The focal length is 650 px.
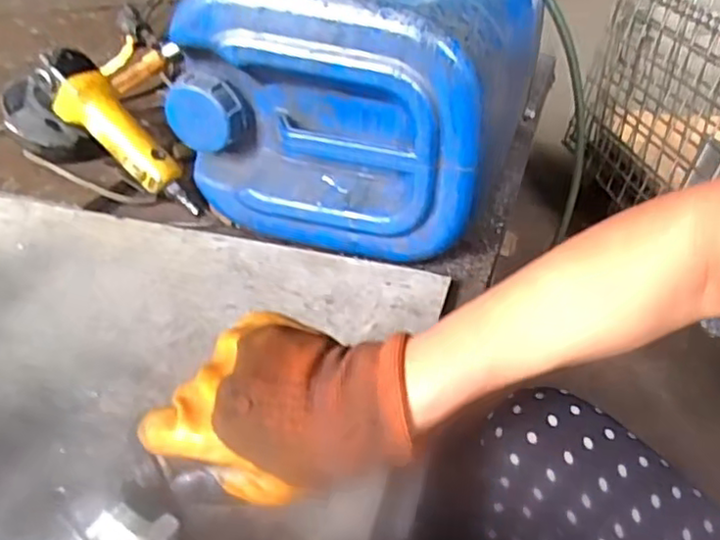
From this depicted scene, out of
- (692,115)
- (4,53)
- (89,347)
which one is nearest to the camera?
(89,347)

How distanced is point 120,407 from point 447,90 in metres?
0.343

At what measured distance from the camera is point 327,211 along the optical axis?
2.083 ft

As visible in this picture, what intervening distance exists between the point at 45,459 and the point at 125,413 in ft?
0.175

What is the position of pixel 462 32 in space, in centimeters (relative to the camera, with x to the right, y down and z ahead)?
(8.7, -18.9, 54.1)

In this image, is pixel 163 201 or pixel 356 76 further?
pixel 163 201

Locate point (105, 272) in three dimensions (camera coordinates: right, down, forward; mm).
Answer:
(-213, 7, 612)

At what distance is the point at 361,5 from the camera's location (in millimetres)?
540

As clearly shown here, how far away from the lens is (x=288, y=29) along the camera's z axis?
55.9 cm

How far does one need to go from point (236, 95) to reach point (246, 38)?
7.3 cm

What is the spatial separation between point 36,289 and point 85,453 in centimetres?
20.7

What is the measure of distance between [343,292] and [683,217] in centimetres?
32.5

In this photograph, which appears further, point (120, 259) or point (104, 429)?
point (120, 259)

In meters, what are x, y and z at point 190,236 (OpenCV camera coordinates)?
(-0.154, -0.028, 0.663)

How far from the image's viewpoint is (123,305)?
0.575 metres

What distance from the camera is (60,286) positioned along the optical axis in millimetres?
597

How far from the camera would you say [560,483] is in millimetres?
441

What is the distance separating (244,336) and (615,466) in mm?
274

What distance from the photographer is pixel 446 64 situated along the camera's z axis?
534 millimetres

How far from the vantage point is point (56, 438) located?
17.66 inches

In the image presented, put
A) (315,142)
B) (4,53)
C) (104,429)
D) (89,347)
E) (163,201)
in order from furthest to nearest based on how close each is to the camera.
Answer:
(4,53)
(163,201)
(315,142)
(89,347)
(104,429)

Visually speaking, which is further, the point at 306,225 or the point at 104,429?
the point at 306,225

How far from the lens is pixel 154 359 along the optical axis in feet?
1.711
